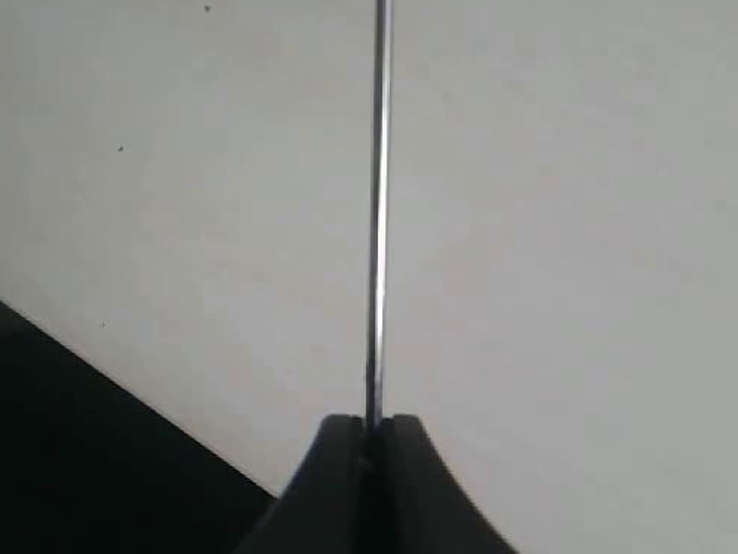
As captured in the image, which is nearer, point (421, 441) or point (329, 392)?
point (421, 441)

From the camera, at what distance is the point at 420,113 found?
32.5cm

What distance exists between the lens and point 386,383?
30.8 cm

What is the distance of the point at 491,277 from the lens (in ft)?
1.01

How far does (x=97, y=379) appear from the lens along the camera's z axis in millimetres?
325

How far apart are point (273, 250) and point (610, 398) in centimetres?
15.4

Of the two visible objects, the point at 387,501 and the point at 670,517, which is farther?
the point at 670,517

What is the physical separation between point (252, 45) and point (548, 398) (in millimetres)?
207

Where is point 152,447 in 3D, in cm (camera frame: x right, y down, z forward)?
(-9.3, 7.3, 31.6)

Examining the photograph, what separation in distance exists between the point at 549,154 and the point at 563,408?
10.7 cm

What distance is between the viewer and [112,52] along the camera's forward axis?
0.35 m

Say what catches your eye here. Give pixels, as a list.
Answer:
- thin metal skewer (378, 177)

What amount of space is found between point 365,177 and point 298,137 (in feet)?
0.12

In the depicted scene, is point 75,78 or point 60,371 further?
point 75,78

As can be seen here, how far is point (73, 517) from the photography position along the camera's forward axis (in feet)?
1.03

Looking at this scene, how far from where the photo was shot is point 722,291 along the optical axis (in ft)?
0.98

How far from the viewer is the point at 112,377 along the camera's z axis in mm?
324

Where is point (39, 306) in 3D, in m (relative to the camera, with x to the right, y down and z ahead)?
(-0.149, 0.013, 0.333)
